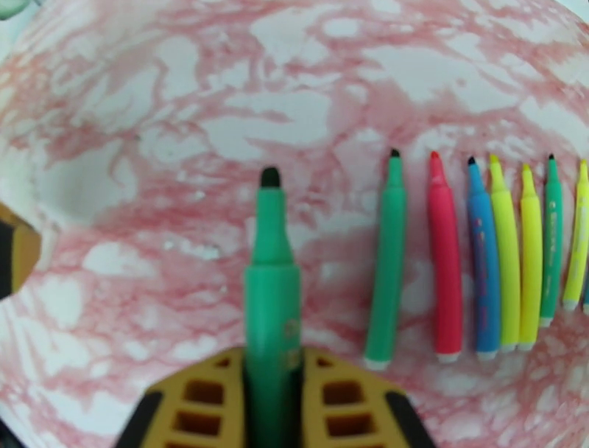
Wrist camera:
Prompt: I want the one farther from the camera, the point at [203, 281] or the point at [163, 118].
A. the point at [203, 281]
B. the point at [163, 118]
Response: B. the point at [163, 118]

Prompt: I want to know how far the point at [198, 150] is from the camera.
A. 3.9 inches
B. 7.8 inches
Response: B. 7.8 inches

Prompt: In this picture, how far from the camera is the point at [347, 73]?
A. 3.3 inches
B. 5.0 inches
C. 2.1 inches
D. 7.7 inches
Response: D. 7.7 inches

